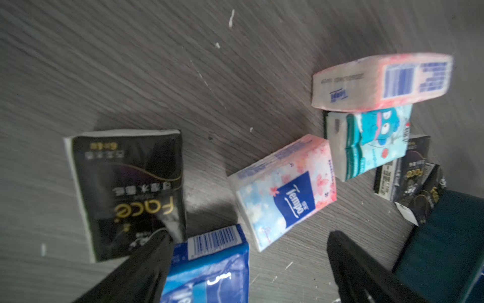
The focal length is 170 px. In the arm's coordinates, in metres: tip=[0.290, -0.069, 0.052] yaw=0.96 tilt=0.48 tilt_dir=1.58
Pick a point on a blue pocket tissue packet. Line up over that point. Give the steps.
Blue pocket tissue packet: at (209, 270)
Where the gripper would land: (226, 206)
Gap right in the image ≈ -0.019 m
Gap up in the image ≈ -0.022 m
Image right, in the arm's axes = (cos(yaw), sin(yaw)) = (cos(0.96), sin(0.96)) = (0.574, 0.819)
Image up, in the arm's axes = (-sin(yaw), cos(yaw)) = (-0.819, 0.574)
Move = gap right × image right + gap up × image up = -0.019 × (0.574, 0.819) + (-0.022) × (-0.819, 0.574) = (0.007, -0.028) m
Target = tip + move = (0.290, -0.069) + (0.007, -0.028) = (0.297, -0.097) m
Length of the move = √(0.007² + (-0.028)²) = 0.029 m
Already lined up (within 0.02 m)? 0.029 ≥ 0.02, so no
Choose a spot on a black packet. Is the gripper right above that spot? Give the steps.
Black packet: at (126, 164)
Where the gripper would land: (226, 206)
Gap right in the image ≈ -0.055 m
Gap up in the image ≈ 0.045 m
Image right, in the arm's axes = (cos(yaw), sin(yaw)) = (cos(0.96), sin(0.96)) = (0.574, 0.819)
Image up, in the arm's axes = (-sin(yaw), cos(yaw)) = (-0.819, 0.574)
Move = gap right × image right + gap up × image up = -0.055 × (0.574, 0.819) + 0.045 × (-0.819, 0.574) = (-0.068, -0.019) m
Target = tip + move = (0.290, -0.069) + (-0.068, -0.019) = (0.222, -0.088) m
Length of the move = √((-0.068)² + (-0.019)²) = 0.071 m
Lined up (within 0.02 m)? 0.071 ≥ 0.02, so no
